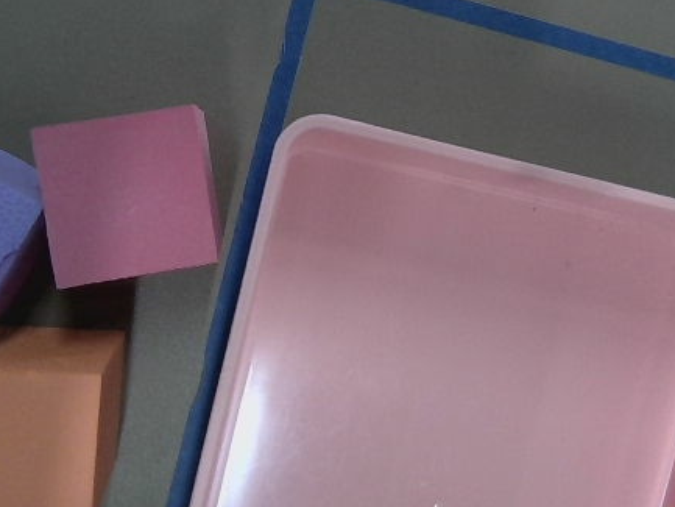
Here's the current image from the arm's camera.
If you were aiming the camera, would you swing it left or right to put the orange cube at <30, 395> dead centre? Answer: left
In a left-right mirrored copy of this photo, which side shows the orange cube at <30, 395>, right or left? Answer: right
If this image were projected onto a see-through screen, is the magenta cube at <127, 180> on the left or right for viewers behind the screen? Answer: right
